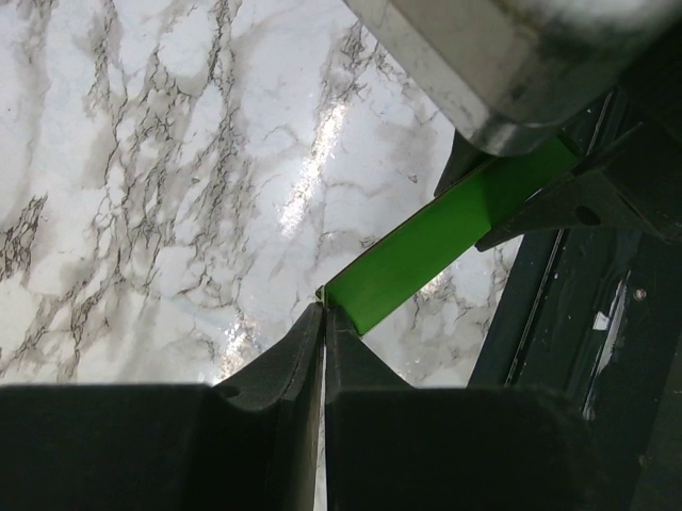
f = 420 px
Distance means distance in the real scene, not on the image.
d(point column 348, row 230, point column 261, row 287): 86 mm
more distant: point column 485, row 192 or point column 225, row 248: Point column 225, row 248
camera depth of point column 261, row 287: 338 mm
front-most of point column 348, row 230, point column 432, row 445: Point column 432, row 445
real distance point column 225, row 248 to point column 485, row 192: 230 mm
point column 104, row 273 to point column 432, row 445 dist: 357 mm
